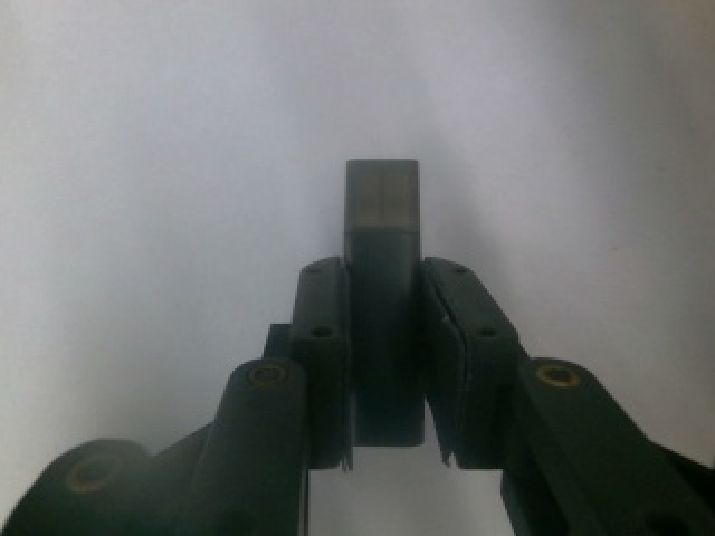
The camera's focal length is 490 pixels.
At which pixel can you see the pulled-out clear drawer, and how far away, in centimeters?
no pulled-out clear drawer in view
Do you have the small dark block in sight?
yes
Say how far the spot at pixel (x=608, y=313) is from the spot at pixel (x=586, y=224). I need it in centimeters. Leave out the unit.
2.5
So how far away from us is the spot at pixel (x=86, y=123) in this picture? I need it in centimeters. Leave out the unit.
15.1
